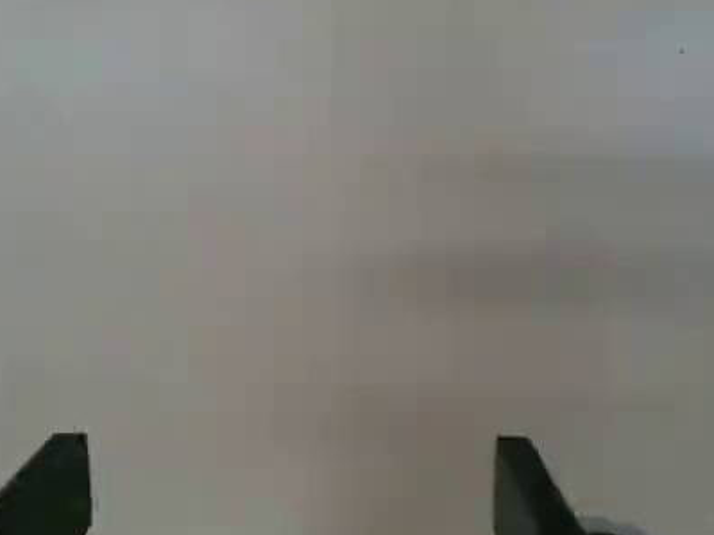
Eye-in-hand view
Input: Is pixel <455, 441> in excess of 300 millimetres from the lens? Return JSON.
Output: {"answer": true}
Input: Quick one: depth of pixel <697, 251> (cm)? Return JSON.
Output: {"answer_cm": 63.3}
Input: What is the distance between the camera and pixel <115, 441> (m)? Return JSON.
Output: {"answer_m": 0.659}
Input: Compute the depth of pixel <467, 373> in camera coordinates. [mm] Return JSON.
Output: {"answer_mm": 654}
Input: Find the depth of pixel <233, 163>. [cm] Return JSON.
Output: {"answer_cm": 60.1}
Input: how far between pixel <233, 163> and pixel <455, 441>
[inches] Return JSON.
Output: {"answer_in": 13.0}
